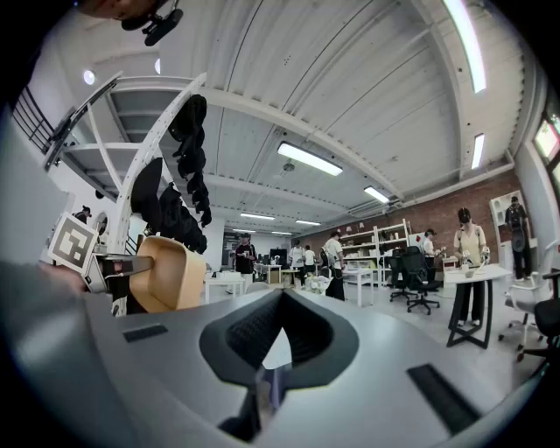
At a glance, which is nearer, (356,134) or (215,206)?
(356,134)

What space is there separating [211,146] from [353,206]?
15.802 ft

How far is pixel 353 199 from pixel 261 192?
9.767 ft

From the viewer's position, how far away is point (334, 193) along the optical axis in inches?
147.63

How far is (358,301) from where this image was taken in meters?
2.11

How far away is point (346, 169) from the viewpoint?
259.6 cm

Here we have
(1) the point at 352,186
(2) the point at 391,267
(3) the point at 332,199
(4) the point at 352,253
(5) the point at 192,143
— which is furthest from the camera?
(4) the point at 352,253

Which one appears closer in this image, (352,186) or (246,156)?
(246,156)

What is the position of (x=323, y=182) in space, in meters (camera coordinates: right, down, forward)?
(1.056, -1.083, 3.187)

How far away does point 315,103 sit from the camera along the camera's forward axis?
4.291 feet

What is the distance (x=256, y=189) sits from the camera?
3277 mm

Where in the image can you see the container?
(161, 274)

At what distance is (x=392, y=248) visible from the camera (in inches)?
135.13

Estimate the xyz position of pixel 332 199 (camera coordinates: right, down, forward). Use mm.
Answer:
(1694, -831, 4172)

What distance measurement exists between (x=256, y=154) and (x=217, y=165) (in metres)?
0.94

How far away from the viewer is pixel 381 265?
11.476 ft

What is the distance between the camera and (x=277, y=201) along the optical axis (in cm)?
430.1

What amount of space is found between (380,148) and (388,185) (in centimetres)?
125.6
